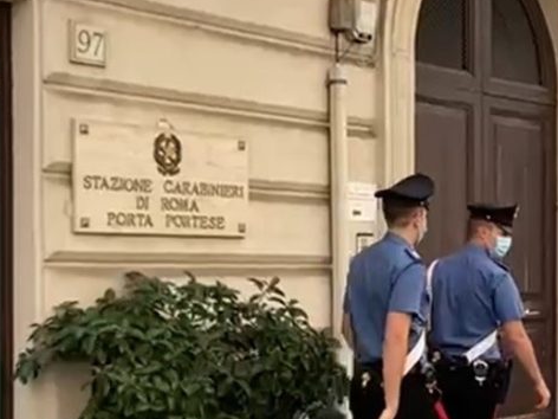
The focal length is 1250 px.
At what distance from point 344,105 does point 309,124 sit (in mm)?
271

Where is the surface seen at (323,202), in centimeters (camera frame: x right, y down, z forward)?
(25, -4, 711)

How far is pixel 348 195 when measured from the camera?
715 cm

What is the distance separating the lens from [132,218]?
19.8 ft

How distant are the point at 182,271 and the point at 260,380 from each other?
83cm

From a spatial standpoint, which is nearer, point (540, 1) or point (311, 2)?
point (311, 2)

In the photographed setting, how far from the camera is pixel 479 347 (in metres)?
5.92

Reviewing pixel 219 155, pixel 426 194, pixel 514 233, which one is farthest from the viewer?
pixel 514 233

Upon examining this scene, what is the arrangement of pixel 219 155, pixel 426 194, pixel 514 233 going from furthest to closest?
pixel 514 233, pixel 219 155, pixel 426 194

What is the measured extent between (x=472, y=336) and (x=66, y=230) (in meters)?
1.97

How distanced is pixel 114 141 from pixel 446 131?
2829 mm

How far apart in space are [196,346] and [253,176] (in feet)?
4.40

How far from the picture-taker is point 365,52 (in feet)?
24.2

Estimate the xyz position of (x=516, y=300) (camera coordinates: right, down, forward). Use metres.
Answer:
(1.14, 0.43, 5.92)

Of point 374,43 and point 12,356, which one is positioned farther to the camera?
point 374,43

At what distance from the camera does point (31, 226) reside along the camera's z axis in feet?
18.8

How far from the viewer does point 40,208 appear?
5750 mm

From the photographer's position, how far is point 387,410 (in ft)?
16.6

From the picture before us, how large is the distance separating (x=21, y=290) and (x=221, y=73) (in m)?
1.58

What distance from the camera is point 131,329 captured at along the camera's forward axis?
18.1 ft

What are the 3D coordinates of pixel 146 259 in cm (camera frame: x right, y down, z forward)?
(-65, 25, 615)

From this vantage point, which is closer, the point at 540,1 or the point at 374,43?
the point at 374,43

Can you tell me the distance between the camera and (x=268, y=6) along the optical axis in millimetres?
6816
